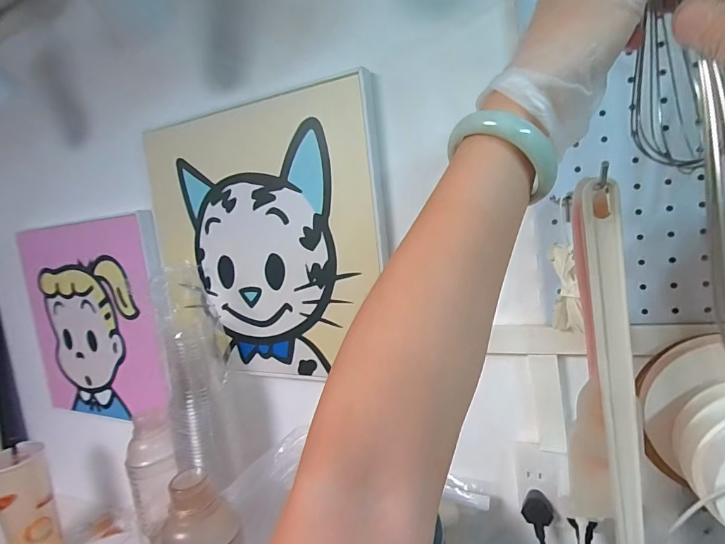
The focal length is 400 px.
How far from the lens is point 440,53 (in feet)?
1.59

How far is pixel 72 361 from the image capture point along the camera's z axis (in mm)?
831

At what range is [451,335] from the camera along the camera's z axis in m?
0.19

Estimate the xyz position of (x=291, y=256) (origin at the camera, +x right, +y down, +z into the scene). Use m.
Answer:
(-0.098, -0.021, 0.550)

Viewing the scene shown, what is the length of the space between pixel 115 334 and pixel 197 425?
0.953ft

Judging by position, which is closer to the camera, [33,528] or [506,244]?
[506,244]

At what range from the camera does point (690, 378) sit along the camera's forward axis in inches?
13.74

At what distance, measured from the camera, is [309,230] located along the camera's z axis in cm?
53.6

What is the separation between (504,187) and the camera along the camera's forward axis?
0.20 m

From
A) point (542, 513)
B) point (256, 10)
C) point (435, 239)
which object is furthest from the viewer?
point (256, 10)

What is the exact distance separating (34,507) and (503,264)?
3.184 ft

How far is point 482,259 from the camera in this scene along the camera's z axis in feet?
0.66

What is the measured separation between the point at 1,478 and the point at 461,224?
0.95 metres

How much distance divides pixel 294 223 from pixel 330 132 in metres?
0.13

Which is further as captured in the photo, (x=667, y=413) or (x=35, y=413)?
(x=35, y=413)

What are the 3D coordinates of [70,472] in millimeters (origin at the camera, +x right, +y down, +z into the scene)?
(-682, 468, 940)

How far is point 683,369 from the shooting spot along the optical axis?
35.2cm

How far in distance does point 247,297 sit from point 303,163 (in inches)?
8.50

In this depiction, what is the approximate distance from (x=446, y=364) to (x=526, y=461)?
37.1 centimetres

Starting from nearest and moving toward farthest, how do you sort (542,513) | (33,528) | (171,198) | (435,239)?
(435,239), (542,513), (171,198), (33,528)

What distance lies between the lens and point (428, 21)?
1.574 feet

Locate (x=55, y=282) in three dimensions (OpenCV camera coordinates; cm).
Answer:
(-60.3, 2.1, 78.9)

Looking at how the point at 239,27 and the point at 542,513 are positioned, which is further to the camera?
the point at 239,27
